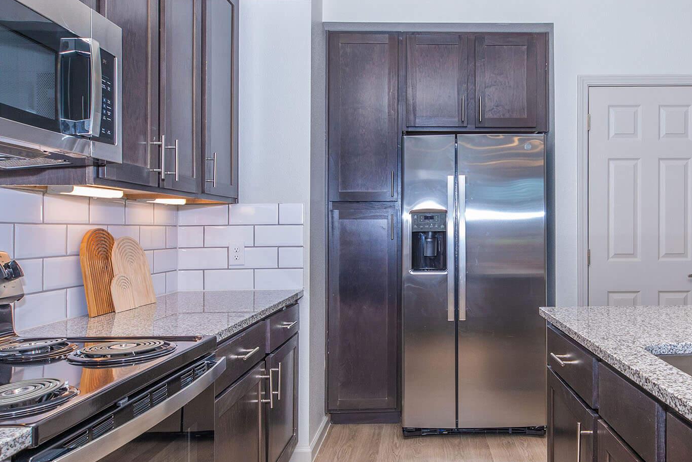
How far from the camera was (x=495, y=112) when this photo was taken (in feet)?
10.5

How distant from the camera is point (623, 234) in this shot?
10.4 feet

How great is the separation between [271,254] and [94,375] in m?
1.72

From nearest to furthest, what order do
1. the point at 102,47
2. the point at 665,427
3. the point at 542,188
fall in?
the point at 665,427
the point at 102,47
the point at 542,188

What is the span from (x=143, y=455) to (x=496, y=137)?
2412 mm

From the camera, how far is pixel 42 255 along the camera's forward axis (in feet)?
6.35

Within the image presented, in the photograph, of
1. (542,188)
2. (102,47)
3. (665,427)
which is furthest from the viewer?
(542,188)

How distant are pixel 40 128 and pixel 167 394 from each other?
649 millimetres

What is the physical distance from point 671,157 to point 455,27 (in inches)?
60.4

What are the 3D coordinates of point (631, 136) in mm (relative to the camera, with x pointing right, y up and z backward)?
(1753, 581, -3201)

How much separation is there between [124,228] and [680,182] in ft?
9.94

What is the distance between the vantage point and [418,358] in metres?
3.08

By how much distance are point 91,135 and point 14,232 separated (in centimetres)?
56

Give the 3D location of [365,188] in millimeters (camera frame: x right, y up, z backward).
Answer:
(133, 245, -3284)

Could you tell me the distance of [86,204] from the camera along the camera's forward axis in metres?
2.21

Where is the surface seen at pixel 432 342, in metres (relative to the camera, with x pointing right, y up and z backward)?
(0.50, -0.63, -3.07)

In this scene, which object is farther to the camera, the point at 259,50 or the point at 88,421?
the point at 259,50

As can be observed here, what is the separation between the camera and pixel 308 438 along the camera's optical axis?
2.84 m

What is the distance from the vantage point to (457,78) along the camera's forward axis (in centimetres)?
325

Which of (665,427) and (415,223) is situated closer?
(665,427)

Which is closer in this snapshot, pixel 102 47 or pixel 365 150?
pixel 102 47

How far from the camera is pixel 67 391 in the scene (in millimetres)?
1064

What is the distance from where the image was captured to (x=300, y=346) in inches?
112
